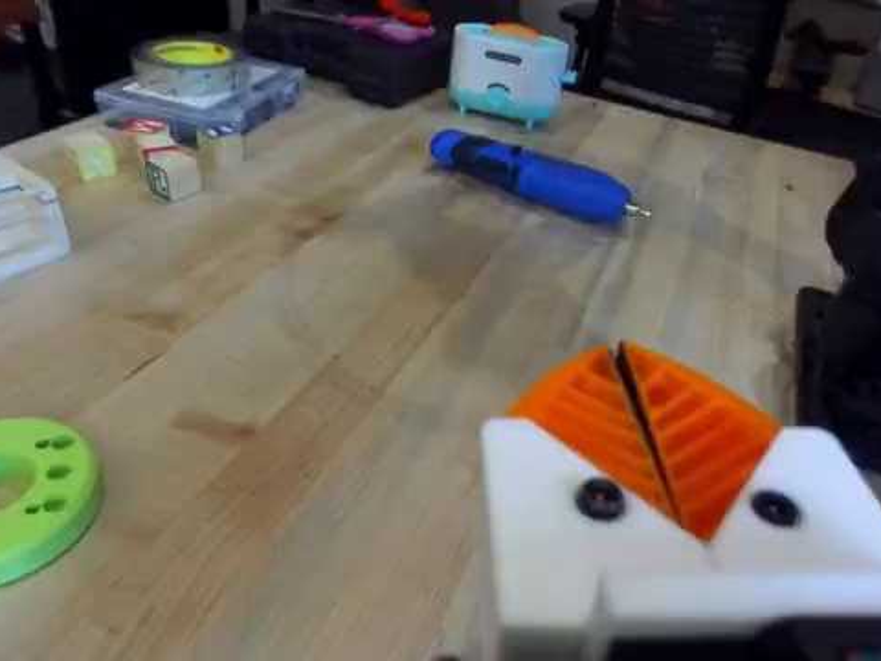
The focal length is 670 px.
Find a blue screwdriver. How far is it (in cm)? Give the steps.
Pixel: (560, 184)
Endpoints: (532, 199), (548, 158)
Size in pixels = √((548 − 532)² + (199 − 158)²) = 44 px
Physical size ≈ 4.0 cm
Depth = focal length × physical size ÷ size in pixels = 670 × 4.0 ÷ 44 = 60.9 cm
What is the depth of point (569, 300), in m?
0.517
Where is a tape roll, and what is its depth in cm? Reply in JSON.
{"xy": [186, 67], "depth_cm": 65.2}
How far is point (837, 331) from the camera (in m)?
0.449
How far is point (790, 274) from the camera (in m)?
0.591
